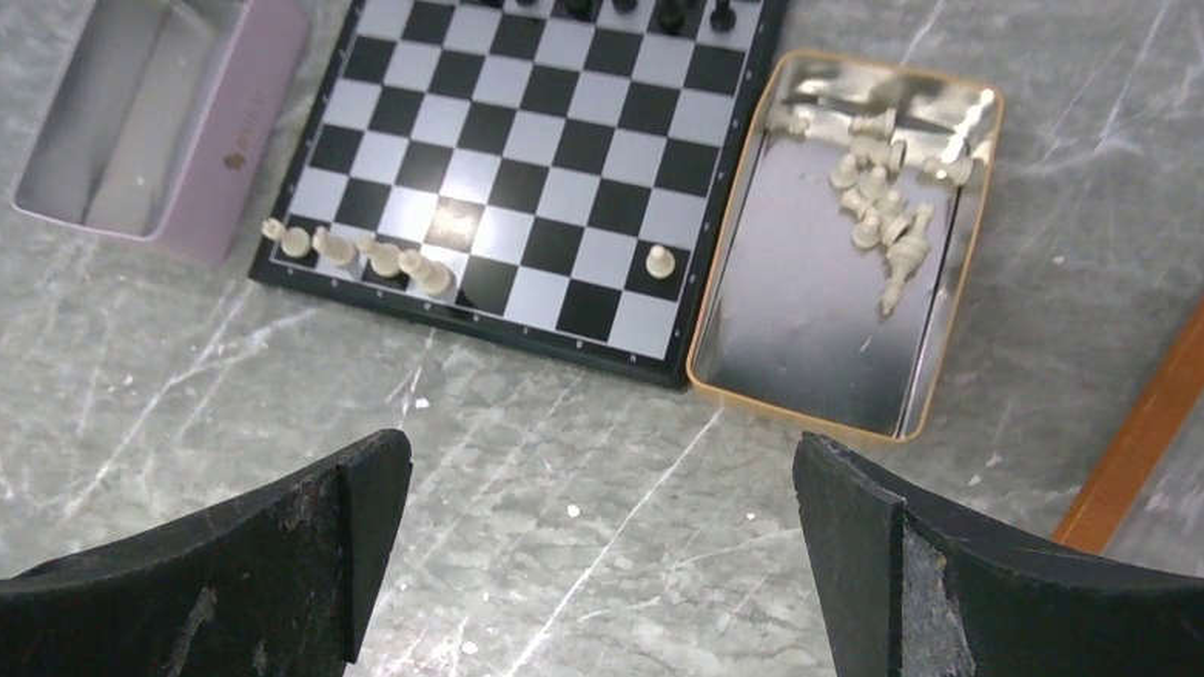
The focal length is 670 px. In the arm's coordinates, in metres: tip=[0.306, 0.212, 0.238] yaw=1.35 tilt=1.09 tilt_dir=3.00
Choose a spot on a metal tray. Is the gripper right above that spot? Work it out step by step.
Metal tray: pixel (802, 355)
Where the gripper would land: (677, 488)
Gap right in the image: about 0.071 m
Gap up in the image: about 0.073 m
Image right, in the arm's axes = (cos(yaw), sin(yaw)) = (cos(1.35), sin(1.35)) = (0.219, 0.976)
Image up, in the arm's axes = (-sin(yaw), cos(yaw)) = (-0.976, 0.219)
Move = gap right * image right + gap up * image up = 0.071 * (0.219, 0.976) + 0.073 * (-0.976, 0.219) = (-0.056, 0.085) m
New position = tip + move = (0.306, 0.212) + (-0.056, 0.085) = (0.250, 0.297) m
Distance to move = sqrt((-0.056)^2 + 0.085^2) = 0.102 m
Lined up (within 0.02 m)? 0.102 >= 0.02, so no
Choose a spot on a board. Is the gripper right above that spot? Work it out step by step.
Board: pixel (524, 134)
Where the gripper would land: (677, 488)
Gap right in the image: about -0.087 m
Gap up in the image: about 0.211 m
Image right, in the arm's axes = (cos(yaw), sin(yaw)) = (cos(1.35), sin(1.35)) = (0.219, 0.976)
Image up, in the arm's axes = (-sin(yaw), cos(yaw)) = (-0.976, 0.219)
Move = gap right * image right + gap up * image up = -0.087 * (0.219, 0.976) + 0.211 * (-0.976, 0.219) = (-0.225, -0.039) m
New position = tip + move = (0.306, 0.212) + (-0.225, -0.039) = (0.081, 0.173) m
Distance to move = sqrt((-0.225)^2 + (-0.039)^2) = 0.228 m
Lined up (within 0.02 m)? 0.228 >= 0.02, so no
